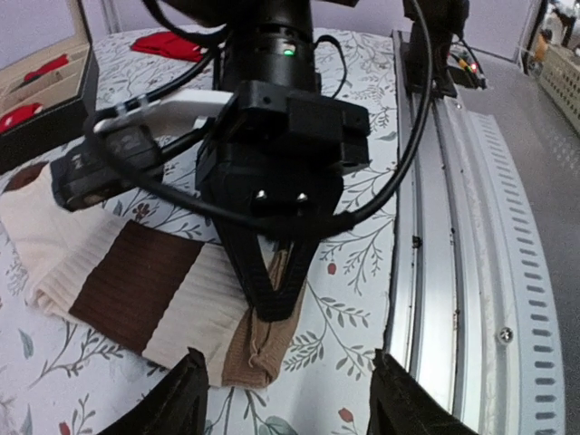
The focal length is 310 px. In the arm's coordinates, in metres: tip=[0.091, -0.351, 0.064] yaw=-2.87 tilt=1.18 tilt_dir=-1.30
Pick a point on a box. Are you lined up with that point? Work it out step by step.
Box: pixel (65, 91)
Going straight down, the gripper lands at: (286, 394)
Offset right in the picture ≈ -0.277 m
Offset up in the picture ≈ 0.286 m
Picture right, in the arm's axes = (cos(yaw), sin(yaw)) = (cos(-2.87), sin(-2.87)) = (-0.963, -0.268)
Picture up, in the arm's axes = (-sin(yaw), cos(yaw)) = (0.268, -0.963)
Move = offset right * picture right + offset up * picture up = -0.277 * (-0.963, -0.268) + 0.286 * (0.268, -0.963) = (0.343, -0.201) m
New position = tip + move = (0.091, -0.351) + (0.343, -0.201) = (0.434, -0.552) m
Distance to move = sqrt(0.343^2 + (-0.201)^2) = 0.398 m
Lined up (within 0.02 m)? 0.398 >= 0.02, so no
